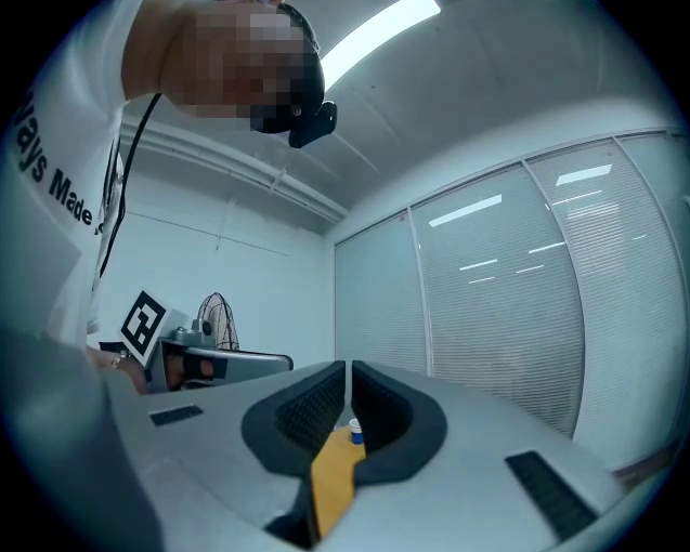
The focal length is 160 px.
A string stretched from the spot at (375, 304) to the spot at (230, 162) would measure 205 cm.
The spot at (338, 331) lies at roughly 181 cm from the camera.
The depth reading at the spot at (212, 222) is 145 cm.
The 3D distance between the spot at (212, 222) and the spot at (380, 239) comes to 182 cm.
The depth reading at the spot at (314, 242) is 228 cm.
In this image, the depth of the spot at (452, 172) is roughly 121 cm.
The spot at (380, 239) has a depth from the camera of 167 cm.
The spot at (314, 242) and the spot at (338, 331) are 125 cm apart.
